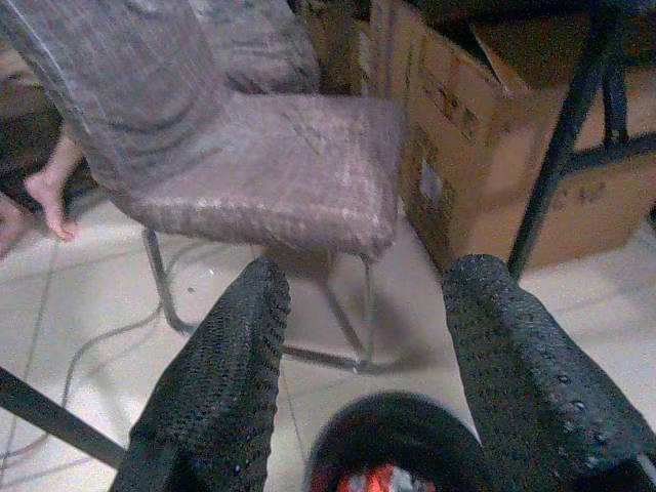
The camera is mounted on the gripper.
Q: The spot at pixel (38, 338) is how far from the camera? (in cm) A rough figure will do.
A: about 91 cm
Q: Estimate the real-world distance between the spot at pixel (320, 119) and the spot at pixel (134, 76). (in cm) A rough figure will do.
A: about 31 cm
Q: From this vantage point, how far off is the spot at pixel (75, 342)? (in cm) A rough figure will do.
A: about 90 cm
